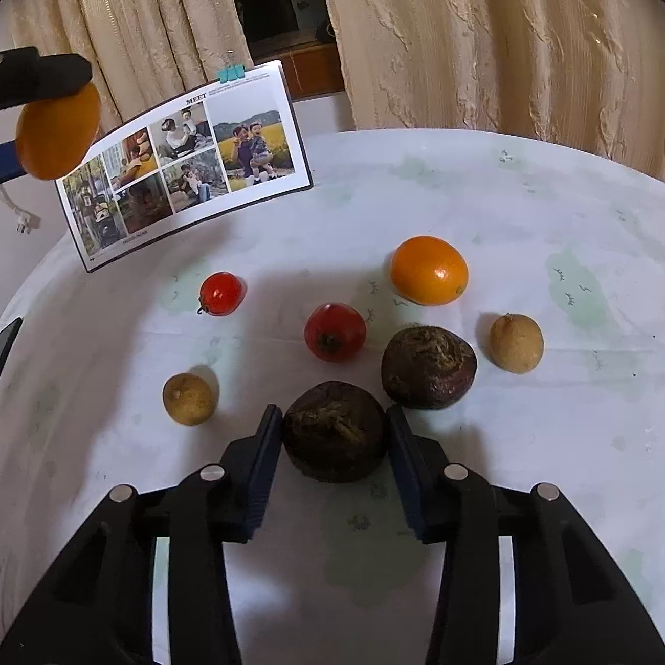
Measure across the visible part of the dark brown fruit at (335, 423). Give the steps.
Physical size ≈ 3.8 cm
Edge pixels: (335, 380), (337, 483)
Apparent size = √((337 − 335)² + (483 − 380)²) = 103 px
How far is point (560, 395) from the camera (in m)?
0.115
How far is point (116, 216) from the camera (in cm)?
28.8
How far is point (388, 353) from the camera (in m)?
0.129
